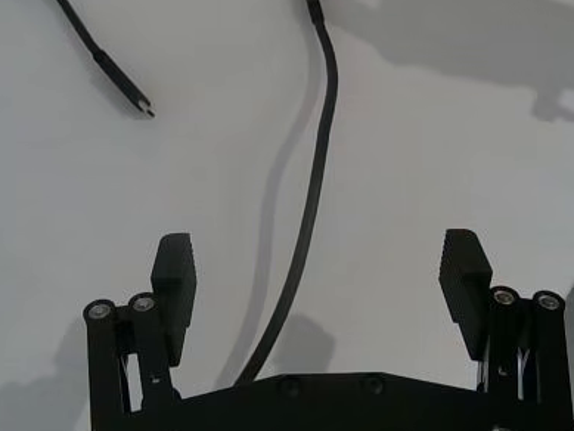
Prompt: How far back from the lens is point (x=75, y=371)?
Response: 0.230 m

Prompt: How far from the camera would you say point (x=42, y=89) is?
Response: 0.294 m

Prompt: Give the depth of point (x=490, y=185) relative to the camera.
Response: 0.277 m

